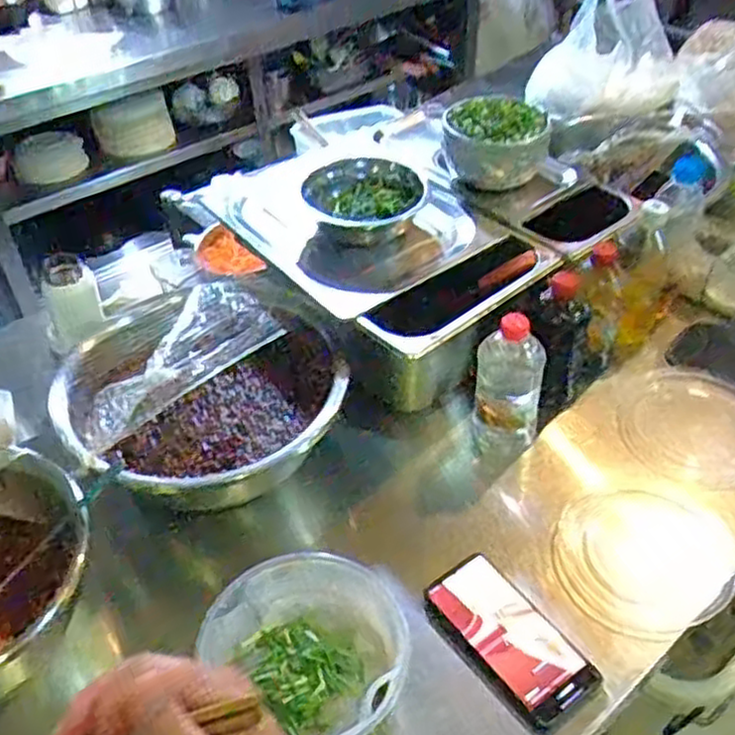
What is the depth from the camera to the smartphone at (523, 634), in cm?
67.7
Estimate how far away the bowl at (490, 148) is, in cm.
98.5
